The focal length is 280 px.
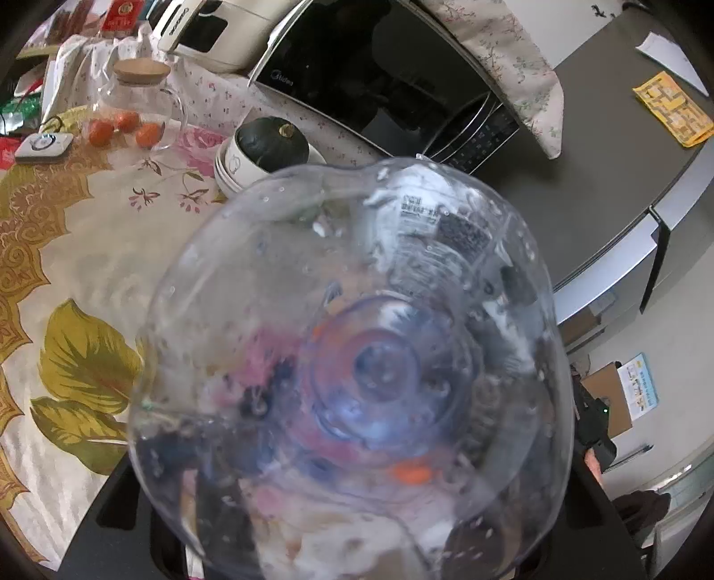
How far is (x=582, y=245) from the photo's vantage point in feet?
1.36

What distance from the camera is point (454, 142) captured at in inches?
17.27

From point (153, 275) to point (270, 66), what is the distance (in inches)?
13.48

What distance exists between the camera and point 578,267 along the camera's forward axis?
0.42 metres

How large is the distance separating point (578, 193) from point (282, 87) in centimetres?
63.3

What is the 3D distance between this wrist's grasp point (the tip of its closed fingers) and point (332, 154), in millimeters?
462

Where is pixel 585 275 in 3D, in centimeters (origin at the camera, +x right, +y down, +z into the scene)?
(47.1, -4.0, 40.3)

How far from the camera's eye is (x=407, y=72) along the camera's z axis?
32.7cm

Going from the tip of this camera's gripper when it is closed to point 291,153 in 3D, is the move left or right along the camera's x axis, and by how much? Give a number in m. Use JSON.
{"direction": "left", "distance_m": 0.074}

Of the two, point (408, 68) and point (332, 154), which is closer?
point (408, 68)

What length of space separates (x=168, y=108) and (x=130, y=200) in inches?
9.57

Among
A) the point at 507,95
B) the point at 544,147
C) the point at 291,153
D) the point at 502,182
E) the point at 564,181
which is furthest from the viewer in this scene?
the point at 502,182

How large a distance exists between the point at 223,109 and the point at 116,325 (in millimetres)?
396

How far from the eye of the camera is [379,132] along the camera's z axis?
1.395 ft

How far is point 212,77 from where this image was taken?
31.1cm

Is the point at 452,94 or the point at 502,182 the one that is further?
the point at 502,182

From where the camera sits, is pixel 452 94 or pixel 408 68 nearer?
pixel 408 68

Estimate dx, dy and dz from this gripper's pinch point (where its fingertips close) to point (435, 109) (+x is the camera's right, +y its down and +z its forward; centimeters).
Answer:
(14.7, -35.9, 25.4)

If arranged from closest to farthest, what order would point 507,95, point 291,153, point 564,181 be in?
point 291,153 < point 507,95 < point 564,181

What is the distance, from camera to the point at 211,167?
336 mm

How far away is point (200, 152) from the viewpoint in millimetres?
336

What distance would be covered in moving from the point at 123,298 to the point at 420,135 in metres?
0.51

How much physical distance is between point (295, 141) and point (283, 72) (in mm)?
148

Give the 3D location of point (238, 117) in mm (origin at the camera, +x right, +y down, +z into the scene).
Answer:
(-196, -310, 376)

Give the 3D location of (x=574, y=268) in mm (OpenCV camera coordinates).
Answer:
(458, -54, 427)

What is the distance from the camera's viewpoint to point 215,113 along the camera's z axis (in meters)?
0.36
